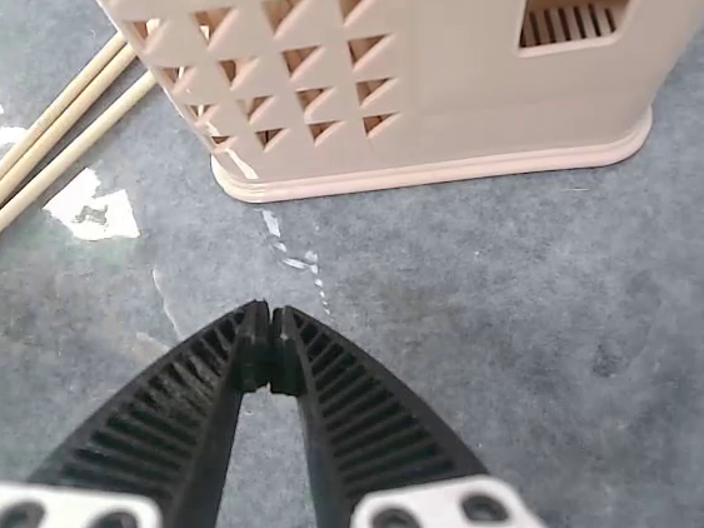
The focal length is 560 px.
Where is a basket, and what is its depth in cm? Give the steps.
Pixel: (430, 79)
Endpoints: (146, 65), (673, 65)
Apparent span = 673 − 146 = 527 px
True span ≈ 13.0 cm
Distance = focal length × true span ÷ apparent span = 560 × 13.0 ÷ 527 = 13.8 cm
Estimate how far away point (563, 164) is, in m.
0.178
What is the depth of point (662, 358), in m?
0.154
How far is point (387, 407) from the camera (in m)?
0.094
